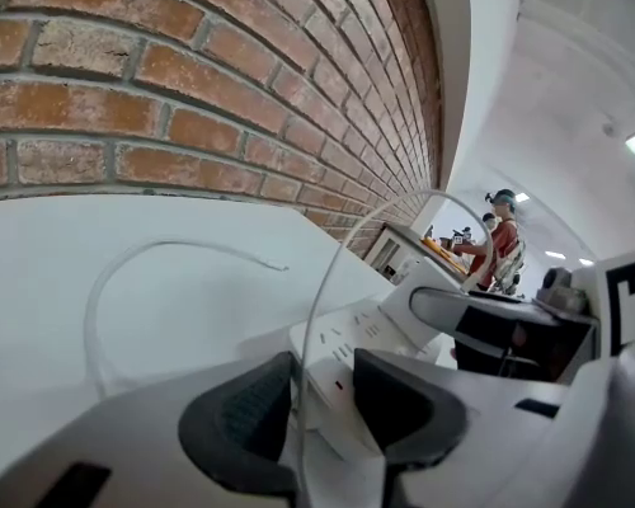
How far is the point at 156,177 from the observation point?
208 millimetres

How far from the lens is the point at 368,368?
0.262 ft

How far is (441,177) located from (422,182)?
0.611m

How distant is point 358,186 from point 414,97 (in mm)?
402

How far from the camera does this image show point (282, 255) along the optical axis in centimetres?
26.1

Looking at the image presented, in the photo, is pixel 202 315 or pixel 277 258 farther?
pixel 277 258

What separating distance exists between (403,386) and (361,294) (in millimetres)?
217

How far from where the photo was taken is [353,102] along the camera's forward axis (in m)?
0.377

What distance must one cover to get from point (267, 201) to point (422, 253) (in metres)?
1.113

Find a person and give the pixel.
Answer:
[501, 233]

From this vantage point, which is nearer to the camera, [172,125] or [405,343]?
[405,343]

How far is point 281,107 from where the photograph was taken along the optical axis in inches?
10.92

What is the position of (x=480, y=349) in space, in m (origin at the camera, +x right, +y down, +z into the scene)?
(0.103, 0.061, 0.090)

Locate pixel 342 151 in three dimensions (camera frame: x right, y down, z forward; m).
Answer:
(0.064, -0.270, 0.470)

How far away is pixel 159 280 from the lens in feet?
0.448

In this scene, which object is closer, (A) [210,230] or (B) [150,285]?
(B) [150,285]

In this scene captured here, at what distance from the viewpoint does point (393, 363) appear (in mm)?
74

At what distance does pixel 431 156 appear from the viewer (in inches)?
46.01
